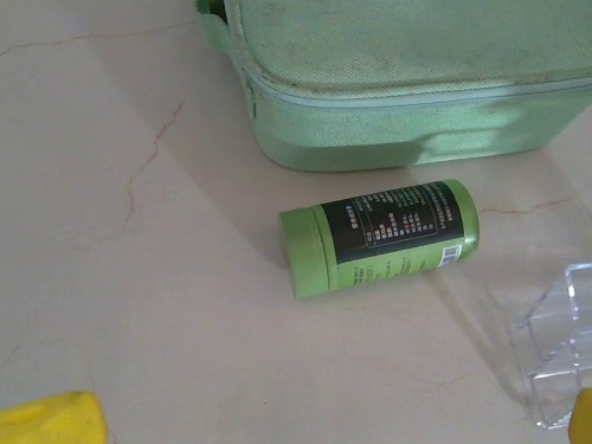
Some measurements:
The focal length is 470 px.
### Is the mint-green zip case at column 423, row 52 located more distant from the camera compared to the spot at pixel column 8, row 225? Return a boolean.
false

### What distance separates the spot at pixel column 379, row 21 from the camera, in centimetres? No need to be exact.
approximately 24 cm

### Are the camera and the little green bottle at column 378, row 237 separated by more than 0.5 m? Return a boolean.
false

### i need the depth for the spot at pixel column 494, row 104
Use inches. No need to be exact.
approximately 10 in

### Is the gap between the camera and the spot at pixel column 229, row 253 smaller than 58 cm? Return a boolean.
true

